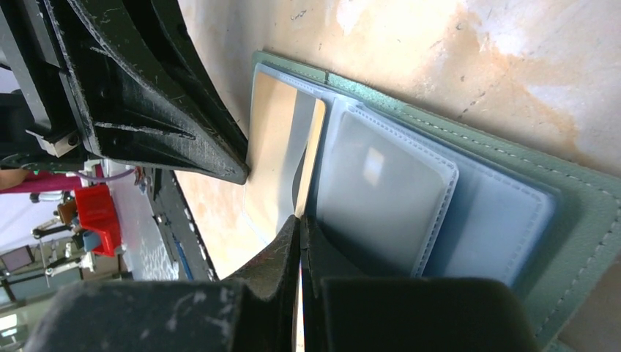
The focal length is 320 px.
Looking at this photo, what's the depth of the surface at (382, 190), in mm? 109
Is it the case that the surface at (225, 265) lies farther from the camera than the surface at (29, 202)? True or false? false
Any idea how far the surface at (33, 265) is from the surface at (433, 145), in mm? 3726
